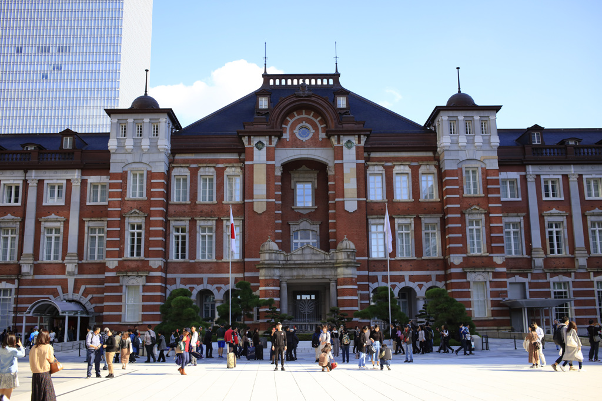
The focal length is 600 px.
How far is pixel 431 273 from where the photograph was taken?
127 feet

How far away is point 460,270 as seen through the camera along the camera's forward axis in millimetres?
37500

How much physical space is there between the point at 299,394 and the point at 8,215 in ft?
105

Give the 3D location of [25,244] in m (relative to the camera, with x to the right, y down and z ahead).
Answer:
(-18.14, 2.90, 39.31)

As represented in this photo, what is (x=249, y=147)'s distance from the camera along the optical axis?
39.1m

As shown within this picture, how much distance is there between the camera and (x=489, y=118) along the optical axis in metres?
39.7

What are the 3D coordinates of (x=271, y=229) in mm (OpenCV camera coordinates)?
(-1890, 1834, 38000)

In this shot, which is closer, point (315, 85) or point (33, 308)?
point (33, 308)

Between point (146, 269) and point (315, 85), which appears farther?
point (315, 85)

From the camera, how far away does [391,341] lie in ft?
104

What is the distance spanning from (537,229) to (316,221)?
48.5 feet

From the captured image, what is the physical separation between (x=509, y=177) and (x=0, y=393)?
117 ft

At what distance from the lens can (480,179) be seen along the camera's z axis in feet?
128

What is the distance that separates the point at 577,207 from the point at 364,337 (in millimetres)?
24852

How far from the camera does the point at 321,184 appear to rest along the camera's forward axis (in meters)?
40.8

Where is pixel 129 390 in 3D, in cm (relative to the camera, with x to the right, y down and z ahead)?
(-465, 515, 1614)

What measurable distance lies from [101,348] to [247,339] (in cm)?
835

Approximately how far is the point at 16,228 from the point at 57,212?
2.87 metres

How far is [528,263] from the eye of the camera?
3978 centimetres

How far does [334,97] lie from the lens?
140ft
